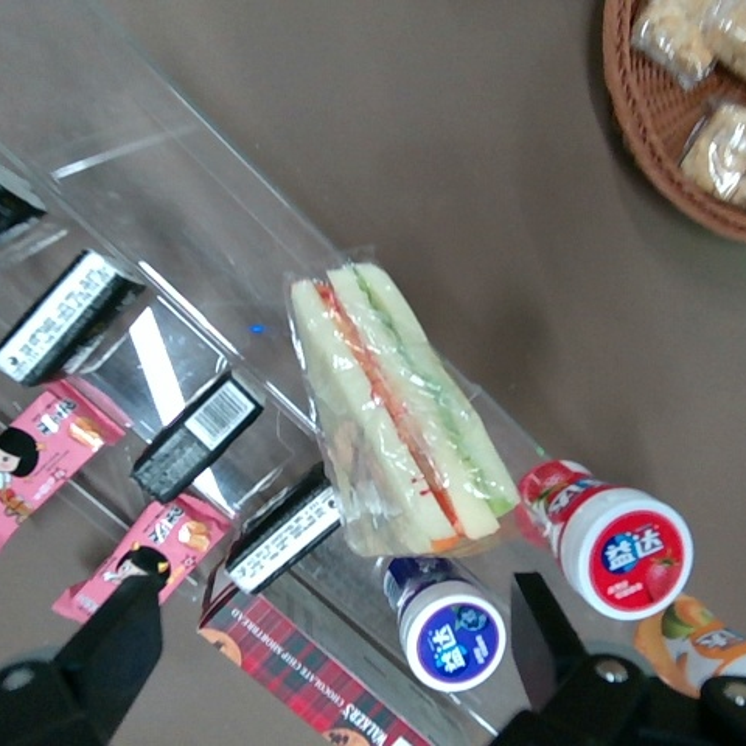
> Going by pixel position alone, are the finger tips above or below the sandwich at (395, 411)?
below
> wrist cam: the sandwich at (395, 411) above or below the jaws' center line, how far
up by 2.7 cm
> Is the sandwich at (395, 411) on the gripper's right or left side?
right
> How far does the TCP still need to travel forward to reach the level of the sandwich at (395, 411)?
about 9.2 cm
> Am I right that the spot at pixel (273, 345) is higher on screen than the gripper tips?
yes
